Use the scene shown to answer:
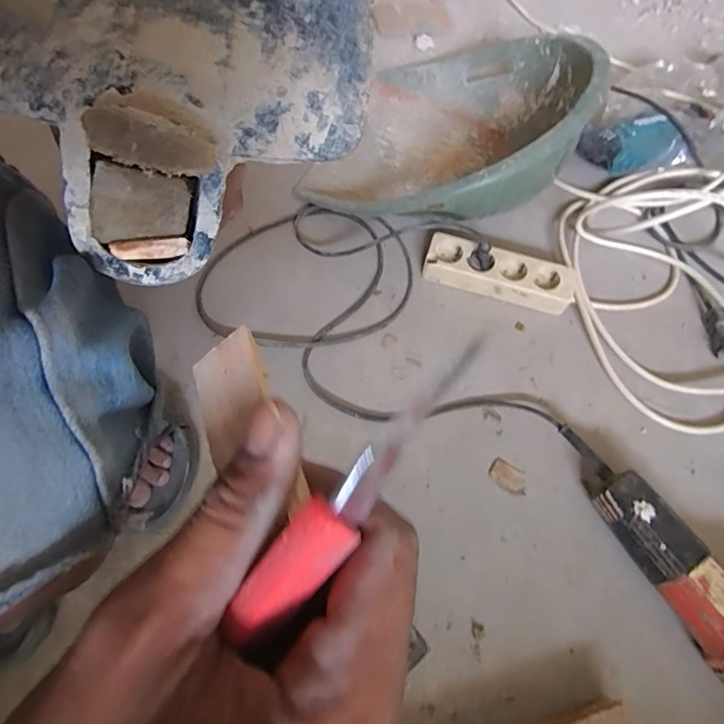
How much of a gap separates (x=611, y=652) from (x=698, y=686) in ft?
0.26

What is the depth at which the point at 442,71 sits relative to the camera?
0.86 m

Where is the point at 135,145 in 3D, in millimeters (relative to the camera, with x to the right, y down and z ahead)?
(-77, -73, 161)

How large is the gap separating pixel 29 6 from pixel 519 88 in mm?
825

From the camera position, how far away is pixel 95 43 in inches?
6.62

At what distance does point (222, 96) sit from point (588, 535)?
522 mm

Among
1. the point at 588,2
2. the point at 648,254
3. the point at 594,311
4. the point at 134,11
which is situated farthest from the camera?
the point at 588,2

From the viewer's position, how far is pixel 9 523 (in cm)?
12.7

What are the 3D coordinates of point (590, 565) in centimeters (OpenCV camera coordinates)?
(23.6, 21.1, 49.0)

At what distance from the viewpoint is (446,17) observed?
1024mm

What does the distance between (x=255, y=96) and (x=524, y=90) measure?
0.78m

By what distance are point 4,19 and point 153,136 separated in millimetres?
62

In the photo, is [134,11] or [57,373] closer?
[57,373]

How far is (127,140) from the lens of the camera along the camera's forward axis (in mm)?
159

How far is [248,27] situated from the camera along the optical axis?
18.2cm

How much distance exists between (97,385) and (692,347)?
724 mm

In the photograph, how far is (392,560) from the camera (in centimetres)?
11.3

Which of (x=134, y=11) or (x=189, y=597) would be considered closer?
(x=189, y=597)

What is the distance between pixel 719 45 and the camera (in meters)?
1.05

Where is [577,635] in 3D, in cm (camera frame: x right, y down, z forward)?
(21.0, 26.7, 46.2)

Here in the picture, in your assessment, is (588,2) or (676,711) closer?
(676,711)

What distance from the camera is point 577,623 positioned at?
0.47 m

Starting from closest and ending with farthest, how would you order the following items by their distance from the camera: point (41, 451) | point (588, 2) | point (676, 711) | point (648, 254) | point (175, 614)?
point (175, 614), point (41, 451), point (676, 711), point (648, 254), point (588, 2)
